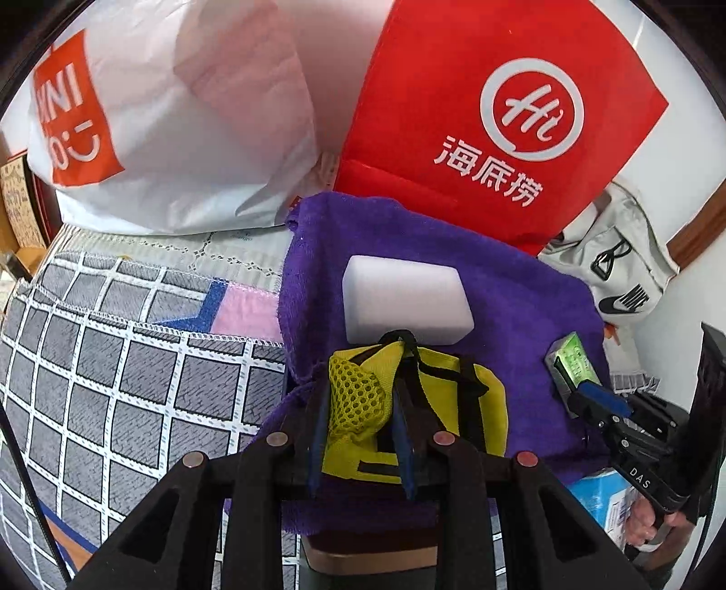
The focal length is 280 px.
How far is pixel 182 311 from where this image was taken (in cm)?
15.2

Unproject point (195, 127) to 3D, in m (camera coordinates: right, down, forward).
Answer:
(-0.074, -0.086, 0.090)

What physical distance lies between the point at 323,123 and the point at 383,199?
9.4cm

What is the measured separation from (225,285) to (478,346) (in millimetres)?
191

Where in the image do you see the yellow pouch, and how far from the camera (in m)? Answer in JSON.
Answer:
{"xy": [444, 384], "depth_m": 0.136}

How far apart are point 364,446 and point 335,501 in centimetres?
4.7

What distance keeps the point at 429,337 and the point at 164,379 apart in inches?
6.46

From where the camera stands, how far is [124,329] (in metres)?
0.13

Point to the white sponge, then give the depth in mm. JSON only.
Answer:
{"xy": [405, 299], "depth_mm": 164}

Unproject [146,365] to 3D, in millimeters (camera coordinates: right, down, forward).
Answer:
(-128, 30, 131)

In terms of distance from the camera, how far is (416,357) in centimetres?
13.1

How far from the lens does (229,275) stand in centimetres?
17.4

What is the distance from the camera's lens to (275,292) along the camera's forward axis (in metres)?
0.18

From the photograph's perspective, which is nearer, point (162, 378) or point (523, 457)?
point (523, 457)

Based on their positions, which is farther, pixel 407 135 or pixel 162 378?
pixel 407 135

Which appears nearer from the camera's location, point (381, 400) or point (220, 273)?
point (381, 400)

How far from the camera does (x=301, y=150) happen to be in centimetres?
17.2

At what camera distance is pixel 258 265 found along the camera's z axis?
0.18 m

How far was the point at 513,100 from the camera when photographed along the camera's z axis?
4.75 inches
